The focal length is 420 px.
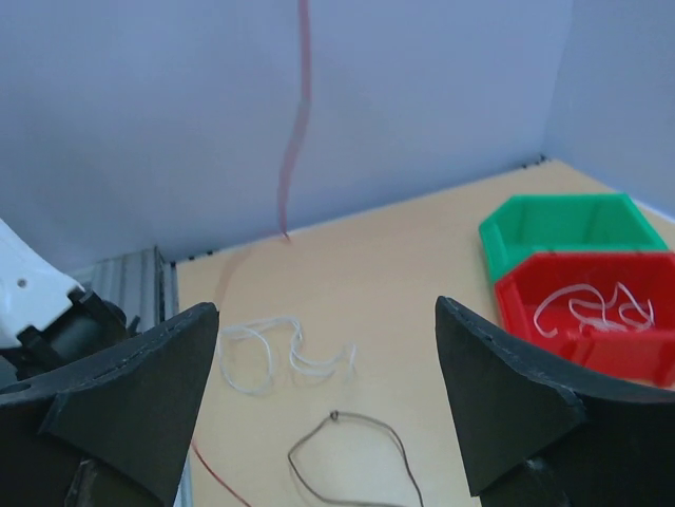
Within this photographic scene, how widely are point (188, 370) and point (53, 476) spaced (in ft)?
0.18

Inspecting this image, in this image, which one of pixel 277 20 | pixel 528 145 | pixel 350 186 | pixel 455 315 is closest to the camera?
pixel 455 315

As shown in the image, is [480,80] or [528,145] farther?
[528,145]

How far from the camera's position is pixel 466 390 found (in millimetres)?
114

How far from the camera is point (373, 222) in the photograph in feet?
2.21

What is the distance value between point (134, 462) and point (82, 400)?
26 mm

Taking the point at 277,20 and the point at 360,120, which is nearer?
the point at 277,20

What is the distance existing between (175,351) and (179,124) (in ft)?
1.76

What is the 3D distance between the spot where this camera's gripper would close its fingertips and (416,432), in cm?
29.5

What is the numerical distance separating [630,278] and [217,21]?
1.888 feet

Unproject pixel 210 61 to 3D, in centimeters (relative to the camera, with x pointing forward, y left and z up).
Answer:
(54.3, 16.9, 25.5)

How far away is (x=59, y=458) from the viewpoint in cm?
6.6

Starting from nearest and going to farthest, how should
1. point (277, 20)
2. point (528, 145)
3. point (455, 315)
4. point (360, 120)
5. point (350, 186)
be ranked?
1. point (455, 315)
2. point (277, 20)
3. point (360, 120)
4. point (350, 186)
5. point (528, 145)

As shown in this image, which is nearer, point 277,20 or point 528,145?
point 277,20

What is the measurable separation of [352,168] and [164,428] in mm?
635

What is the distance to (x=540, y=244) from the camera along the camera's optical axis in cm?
58.4

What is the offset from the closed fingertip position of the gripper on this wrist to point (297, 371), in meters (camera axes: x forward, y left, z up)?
(0.311, 0.041, -0.107)

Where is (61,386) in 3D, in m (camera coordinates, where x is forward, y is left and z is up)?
(0.075, 0.050, -0.023)

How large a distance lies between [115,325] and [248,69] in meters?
0.38

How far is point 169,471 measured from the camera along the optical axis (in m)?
0.11

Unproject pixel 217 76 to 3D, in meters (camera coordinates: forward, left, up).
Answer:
(0.556, 0.163, 0.241)

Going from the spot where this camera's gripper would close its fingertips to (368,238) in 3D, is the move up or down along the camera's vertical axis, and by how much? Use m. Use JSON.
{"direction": "up", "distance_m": 0.047}

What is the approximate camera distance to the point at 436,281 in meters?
0.55

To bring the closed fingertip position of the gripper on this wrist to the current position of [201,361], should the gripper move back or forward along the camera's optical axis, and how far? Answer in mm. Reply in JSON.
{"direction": "back", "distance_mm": 18}

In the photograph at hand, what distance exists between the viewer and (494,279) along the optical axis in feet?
1.65

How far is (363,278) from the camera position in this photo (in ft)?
1.87

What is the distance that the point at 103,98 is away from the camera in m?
0.53
